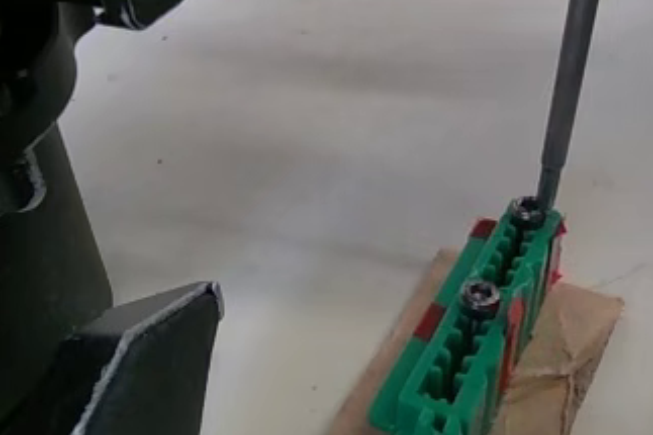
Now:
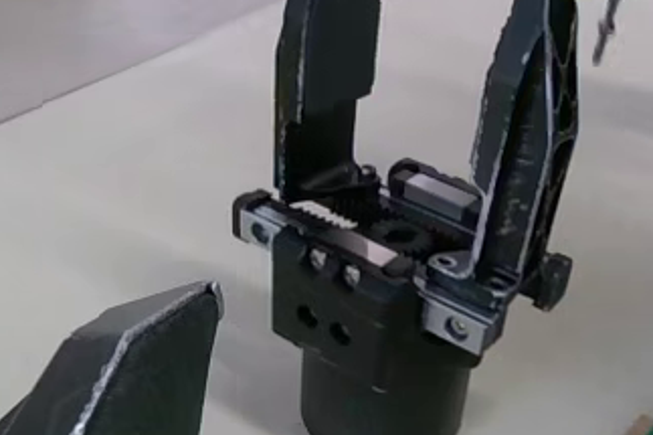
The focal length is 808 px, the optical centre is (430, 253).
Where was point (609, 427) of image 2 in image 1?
[391, 282]
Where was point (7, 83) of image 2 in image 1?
out of view
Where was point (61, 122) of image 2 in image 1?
out of view
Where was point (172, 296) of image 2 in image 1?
on the gripper
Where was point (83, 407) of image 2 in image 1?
on the gripper
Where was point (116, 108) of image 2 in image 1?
out of view
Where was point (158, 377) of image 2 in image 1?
on the gripper
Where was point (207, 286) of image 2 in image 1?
on the gripper
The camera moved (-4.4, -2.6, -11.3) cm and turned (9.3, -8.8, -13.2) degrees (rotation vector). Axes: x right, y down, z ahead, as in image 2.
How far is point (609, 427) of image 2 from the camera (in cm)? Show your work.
Same point in image 1: (391, 282)
Lens distortion: small
Without the rotation = (391, 282) rotated by (-9.3, 8.8, 13.2) degrees = (494, 419)
Parallax in x = 494 − 609 = -115 px
Pixels from centre = 494 − 430 = 64 px
Depth = (focal length × move right − pixels from centre × move ahead) / parallax = (808 × (-4.4) − 64 × (-11.3)) / (-115) = (-3555.2 − (-723.2)) / (-115) = -2832 / (-115) = 24.6 cm
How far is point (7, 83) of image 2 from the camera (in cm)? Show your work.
Same point in image 1: out of view, so can't triangulate
Depth ≈ 38.7 cm
